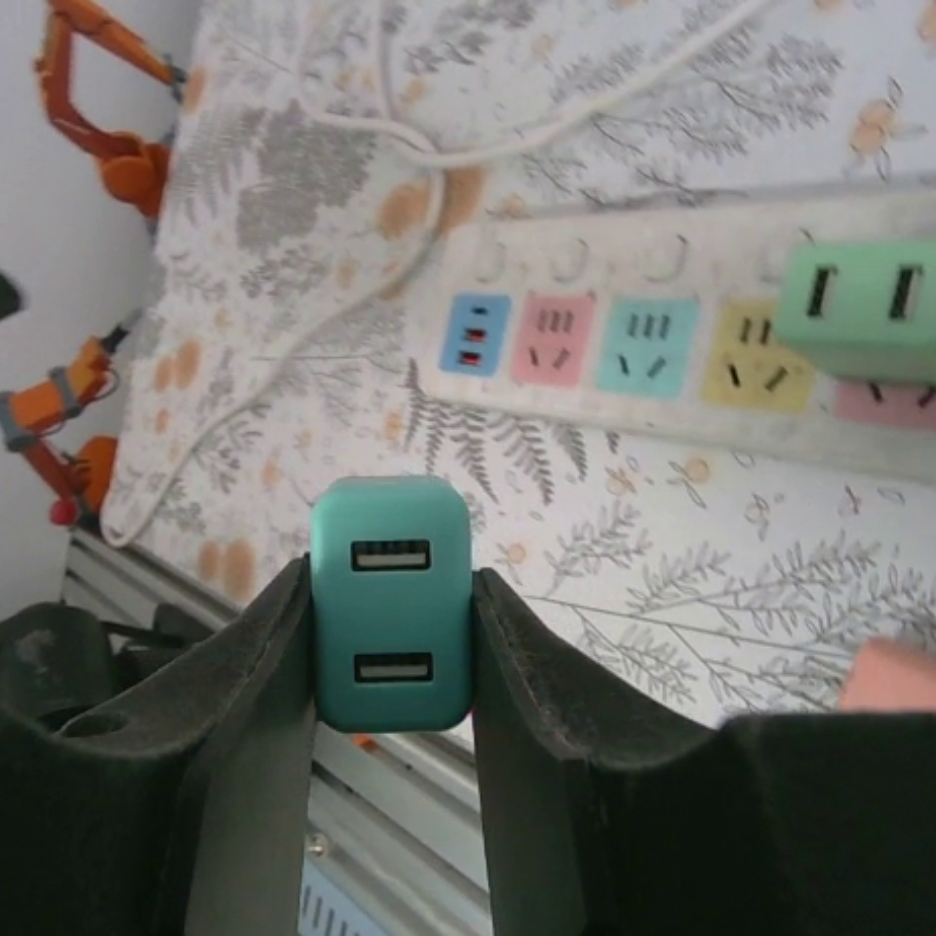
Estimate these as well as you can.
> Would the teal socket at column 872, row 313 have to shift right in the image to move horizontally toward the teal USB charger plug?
no
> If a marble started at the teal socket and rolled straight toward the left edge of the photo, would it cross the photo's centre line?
yes
